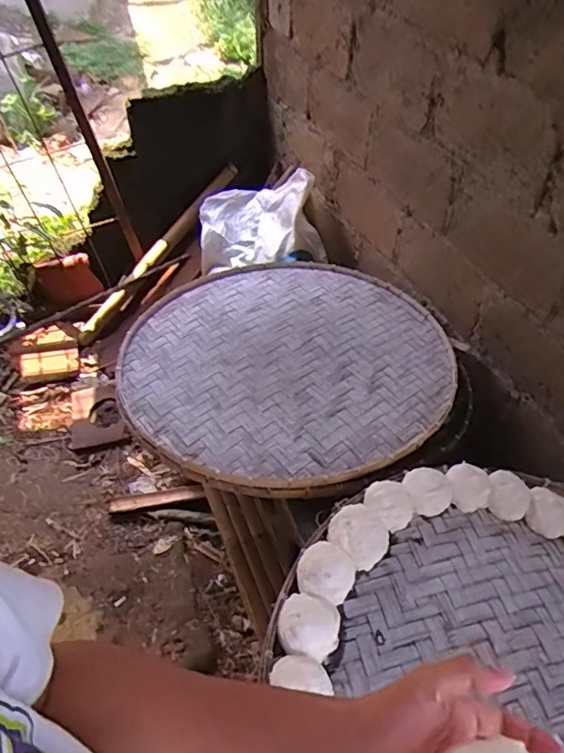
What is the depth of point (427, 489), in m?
0.909
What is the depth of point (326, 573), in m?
0.798
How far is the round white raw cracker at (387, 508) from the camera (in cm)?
91.0
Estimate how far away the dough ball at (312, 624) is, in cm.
79.0
